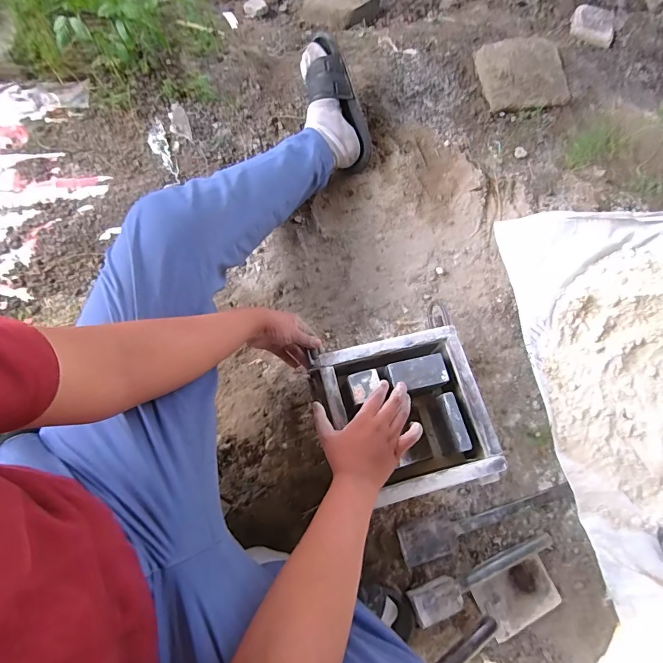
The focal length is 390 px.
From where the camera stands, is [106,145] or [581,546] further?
[106,145]

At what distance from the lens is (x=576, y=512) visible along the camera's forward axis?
68.4 cm

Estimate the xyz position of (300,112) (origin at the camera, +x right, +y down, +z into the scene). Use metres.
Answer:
(-0.075, -0.525, 0.926)

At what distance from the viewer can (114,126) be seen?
0.88 metres

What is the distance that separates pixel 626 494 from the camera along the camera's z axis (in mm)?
688

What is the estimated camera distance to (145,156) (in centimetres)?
85.0

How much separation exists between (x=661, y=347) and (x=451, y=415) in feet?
1.64

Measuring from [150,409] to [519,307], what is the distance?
711mm

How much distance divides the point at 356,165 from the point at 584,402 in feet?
2.22

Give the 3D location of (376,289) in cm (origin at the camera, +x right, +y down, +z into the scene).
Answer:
(9.5, -8.8, 81.8)

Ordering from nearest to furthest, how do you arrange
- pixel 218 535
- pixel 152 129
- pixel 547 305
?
pixel 218 535, pixel 547 305, pixel 152 129

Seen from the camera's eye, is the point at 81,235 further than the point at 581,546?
Yes

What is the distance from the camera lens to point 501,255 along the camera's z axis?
2.789 feet

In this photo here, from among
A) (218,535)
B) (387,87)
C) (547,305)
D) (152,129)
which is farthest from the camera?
(387,87)

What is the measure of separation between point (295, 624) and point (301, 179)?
70.3 centimetres

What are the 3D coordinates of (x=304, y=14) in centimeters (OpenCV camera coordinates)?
(-9.1, -106.6, 129.5)

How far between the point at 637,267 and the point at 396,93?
26.99 inches

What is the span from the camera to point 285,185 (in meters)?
0.72

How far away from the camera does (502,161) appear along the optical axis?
3.006ft

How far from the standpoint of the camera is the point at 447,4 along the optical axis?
1.32 m

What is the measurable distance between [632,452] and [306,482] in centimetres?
59.5

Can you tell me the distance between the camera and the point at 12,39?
2.793ft

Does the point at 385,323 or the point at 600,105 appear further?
the point at 600,105
